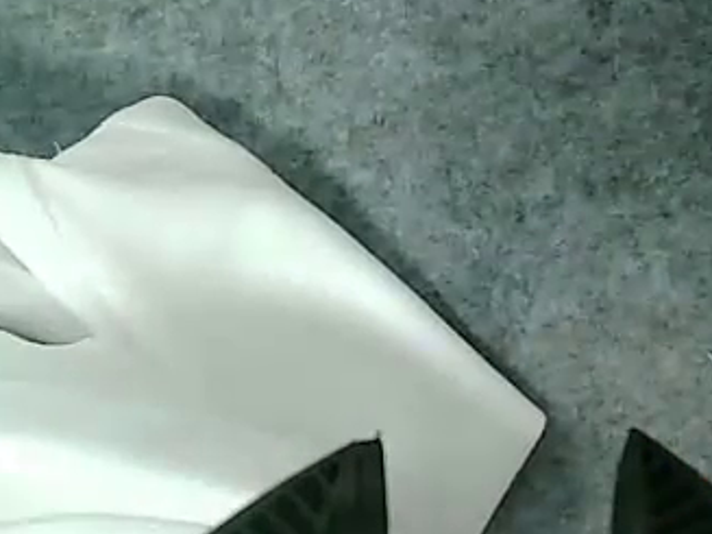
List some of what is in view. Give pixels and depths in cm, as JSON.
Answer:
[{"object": "white shirt", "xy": [79, 430], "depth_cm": 18.0}]

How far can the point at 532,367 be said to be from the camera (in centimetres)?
21.9

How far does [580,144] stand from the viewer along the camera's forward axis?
0.702 feet

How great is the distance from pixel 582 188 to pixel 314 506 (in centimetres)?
12.0

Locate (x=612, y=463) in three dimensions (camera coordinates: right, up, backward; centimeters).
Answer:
(5.8, -4.5, -21.8)

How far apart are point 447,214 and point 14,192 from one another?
3.50 inches

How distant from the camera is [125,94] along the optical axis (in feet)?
0.77

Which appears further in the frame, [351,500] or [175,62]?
[175,62]

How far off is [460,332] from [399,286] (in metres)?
0.02

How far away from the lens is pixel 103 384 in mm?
188

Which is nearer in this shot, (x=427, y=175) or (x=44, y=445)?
(x=44, y=445)

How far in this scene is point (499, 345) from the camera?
21.9 centimetres

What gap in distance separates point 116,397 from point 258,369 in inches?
1.21

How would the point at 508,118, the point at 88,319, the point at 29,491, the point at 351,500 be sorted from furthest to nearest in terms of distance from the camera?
1. the point at 508,118
2. the point at 88,319
3. the point at 29,491
4. the point at 351,500

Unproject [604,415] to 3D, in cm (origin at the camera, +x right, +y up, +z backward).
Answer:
(5.6, -3.3, -21.7)

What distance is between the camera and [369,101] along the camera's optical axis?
221mm

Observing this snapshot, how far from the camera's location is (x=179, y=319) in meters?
0.20

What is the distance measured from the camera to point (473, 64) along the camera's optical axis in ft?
0.71
